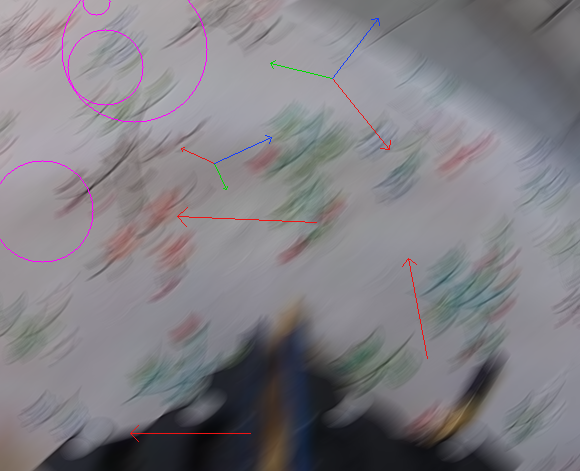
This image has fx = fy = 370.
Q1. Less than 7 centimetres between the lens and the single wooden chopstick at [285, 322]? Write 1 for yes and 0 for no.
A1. 0

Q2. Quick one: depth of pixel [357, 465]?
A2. 7 centimetres

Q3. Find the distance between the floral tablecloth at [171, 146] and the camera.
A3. 13 centimetres

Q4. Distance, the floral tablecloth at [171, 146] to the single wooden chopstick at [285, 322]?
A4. 8 centimetres

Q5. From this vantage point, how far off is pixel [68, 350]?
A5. 12 centimetres

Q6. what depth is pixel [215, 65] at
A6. 13 centimetres

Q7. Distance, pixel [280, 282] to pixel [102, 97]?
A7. 10 centimetres

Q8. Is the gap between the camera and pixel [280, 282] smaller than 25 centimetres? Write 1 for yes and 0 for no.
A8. 1

